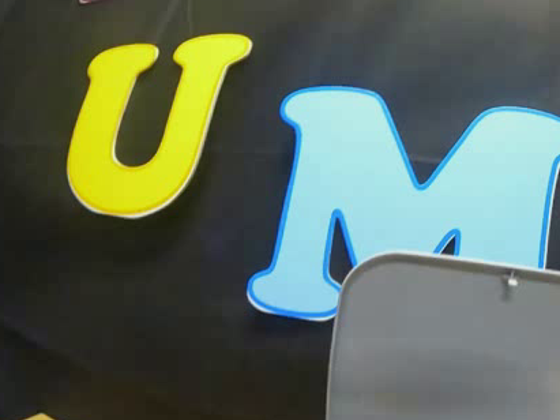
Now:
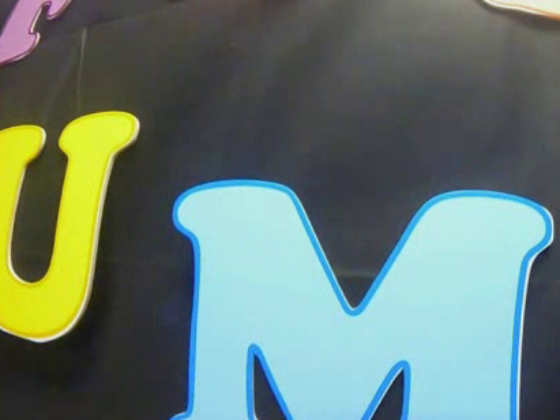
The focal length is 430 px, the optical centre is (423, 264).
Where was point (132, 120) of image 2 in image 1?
[246, 40]
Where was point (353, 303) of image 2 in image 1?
[421, 181]
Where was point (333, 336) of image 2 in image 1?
[403, 204]
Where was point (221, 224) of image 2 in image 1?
[321, 117]
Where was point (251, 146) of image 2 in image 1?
[344, 66]
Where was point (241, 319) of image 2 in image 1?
[329, 190]
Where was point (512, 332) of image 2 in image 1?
[542, 215]
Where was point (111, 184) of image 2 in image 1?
[222, 89]
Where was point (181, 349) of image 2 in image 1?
[272, 217]
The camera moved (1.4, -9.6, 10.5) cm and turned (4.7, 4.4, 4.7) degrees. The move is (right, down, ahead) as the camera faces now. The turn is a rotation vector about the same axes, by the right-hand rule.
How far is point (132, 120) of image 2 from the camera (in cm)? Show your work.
Match in image 1: (246, 40)
Lens distortion: too large to triangulate
Depth ≈ 36.5 cm
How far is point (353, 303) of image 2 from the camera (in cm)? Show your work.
Match in image 1: (421, 181)
Lens distortion: too large to triangulate
Depth ≈ 35.0 cm
